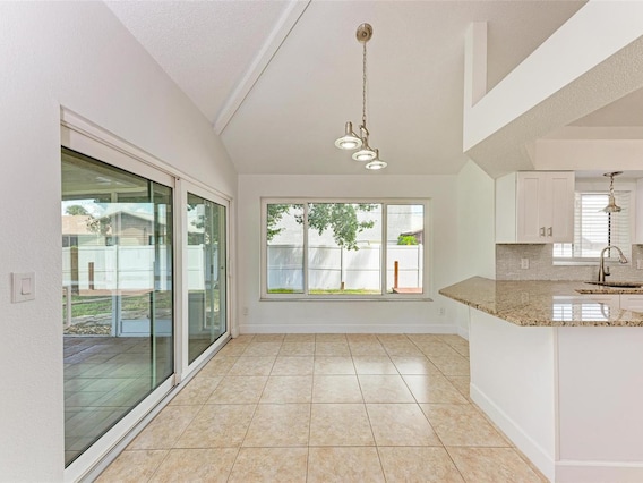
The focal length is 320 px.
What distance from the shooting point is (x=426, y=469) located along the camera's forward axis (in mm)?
1901

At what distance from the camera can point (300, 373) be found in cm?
331

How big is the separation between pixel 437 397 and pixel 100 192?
3.01 metres

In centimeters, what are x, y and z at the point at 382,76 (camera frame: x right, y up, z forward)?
(60, 164, 318)

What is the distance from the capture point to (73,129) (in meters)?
1.72

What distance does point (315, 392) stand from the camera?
2881 mm

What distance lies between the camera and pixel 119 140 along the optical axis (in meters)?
2.01

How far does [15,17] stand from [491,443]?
3.42 m

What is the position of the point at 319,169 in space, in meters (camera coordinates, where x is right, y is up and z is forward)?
(-0.02, 1.03, 4.60)

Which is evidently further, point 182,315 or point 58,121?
point 182,315

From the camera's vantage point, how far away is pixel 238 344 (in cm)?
429

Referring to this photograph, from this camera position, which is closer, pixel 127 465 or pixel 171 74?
pixel 127 465

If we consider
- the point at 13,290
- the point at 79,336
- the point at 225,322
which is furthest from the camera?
the point at 225,322

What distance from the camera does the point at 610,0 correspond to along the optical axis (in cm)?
138

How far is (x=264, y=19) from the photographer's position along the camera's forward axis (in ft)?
8.30

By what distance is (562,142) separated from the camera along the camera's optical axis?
133 inches

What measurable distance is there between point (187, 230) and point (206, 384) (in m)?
1.48

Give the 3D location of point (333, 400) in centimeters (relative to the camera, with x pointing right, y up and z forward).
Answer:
(10, -136, 273)

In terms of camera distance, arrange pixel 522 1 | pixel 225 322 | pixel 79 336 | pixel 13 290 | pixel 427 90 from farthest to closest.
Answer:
pixel 225 322
pixel 427 90
pixel 522 1
pixel 79 336
pixel 13 290

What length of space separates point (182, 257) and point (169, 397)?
120 centimetres

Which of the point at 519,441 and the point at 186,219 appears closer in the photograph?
the point at 519,441

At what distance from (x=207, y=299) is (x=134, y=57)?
98.7 inches

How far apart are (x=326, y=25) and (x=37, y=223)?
2.52 meters
